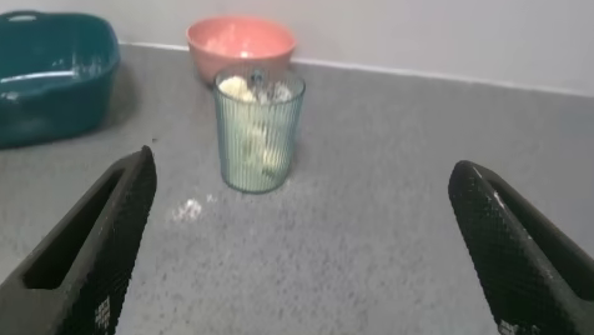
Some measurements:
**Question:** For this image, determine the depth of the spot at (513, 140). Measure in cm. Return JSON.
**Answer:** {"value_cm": 55.1}

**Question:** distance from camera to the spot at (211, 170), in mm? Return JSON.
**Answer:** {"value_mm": 434}

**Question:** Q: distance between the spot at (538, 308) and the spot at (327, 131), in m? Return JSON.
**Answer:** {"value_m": 0.443}

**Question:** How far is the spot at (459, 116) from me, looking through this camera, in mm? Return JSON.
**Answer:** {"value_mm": 586}

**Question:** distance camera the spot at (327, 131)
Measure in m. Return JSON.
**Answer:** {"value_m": 0.517}

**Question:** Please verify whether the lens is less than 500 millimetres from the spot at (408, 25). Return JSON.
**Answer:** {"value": false}

